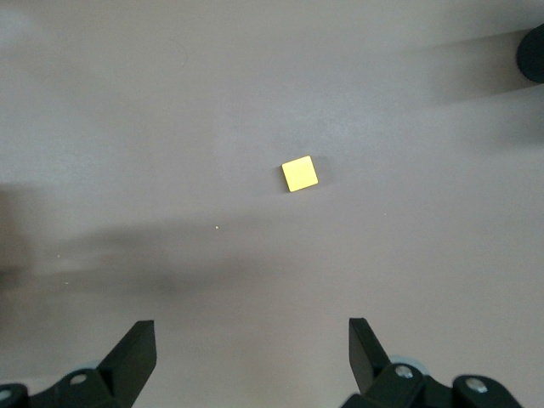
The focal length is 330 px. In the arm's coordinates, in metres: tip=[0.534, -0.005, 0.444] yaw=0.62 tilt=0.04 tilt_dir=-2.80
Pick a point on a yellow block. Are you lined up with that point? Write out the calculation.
Yellow block: at (300, 174)
Spot straight below the gripper: (276, 212)
Gap right in the picture ≈ 0.043 m
Gap up in the picture ≈ 0.069 m
Picture right, in the arm's axes = (cos(yaw), sin(yaw)) = (cos(0.62), sin(0.62)) = (0.814, 0.581)
Picture up, in the arm's axes = (-sin(yaw), cos(yaw)) = (-0.581, 0.814)
Move = gap right × picture right + gap up × picture up = 0.043 × (0.814, 0.581) + 0.069 × (-0.581, 0.814) = (-0.005, 0.081) m
New position = tip + move = (0.534, -0.005) + (-0.005, 0.081) = (0.529, 0.076) m
Length of the move = √((-0.005)² + 0.081²) = 0.081 m
Lined up (within 0.02 m)? 0.081 ≥ 0.02, so no
